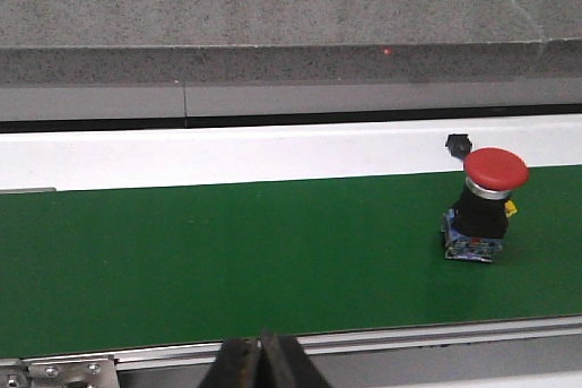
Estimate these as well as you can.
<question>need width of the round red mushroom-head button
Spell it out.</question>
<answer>four centimetres</answer>
